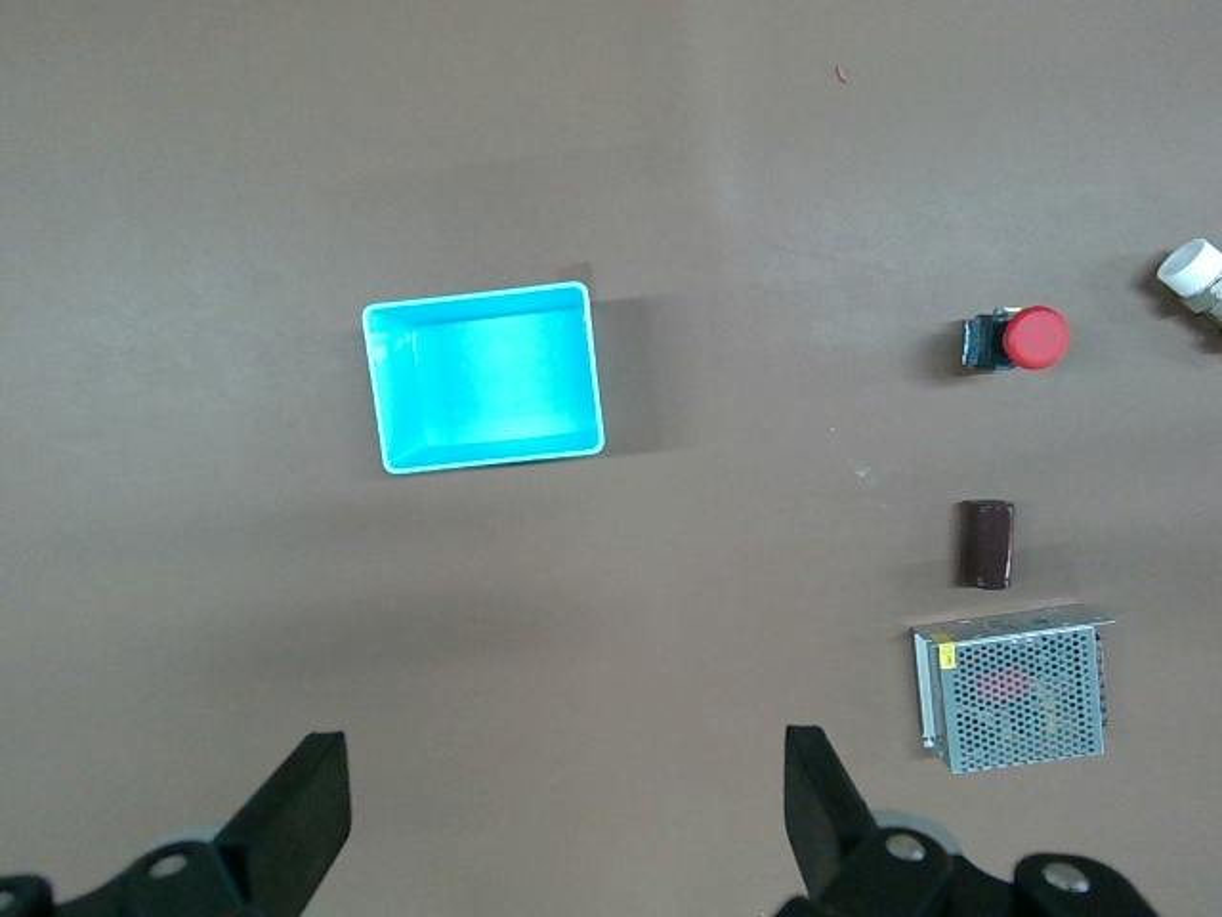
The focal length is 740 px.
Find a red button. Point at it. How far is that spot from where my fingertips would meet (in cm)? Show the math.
Where the fingertips would meet: at (570, 746), depth: about 16.4 cm
Red button: at (1037, 333), depth: about 44.7 cm
Forward = object depth - fingertip depth = 44.7 - 16.4 = 28.3 cm
Right of the fingertips: about 26.7 cm
Down from the fingertips: about -14.3 cm
Distance = sqrt(forward^2 + right^2 + down^2) = sqrt(28.3^2 + 26.7^2 + (-14.3)^2) = 41.5 cm
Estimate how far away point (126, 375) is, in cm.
54.5
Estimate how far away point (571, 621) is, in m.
0.559
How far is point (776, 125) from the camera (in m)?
0.509
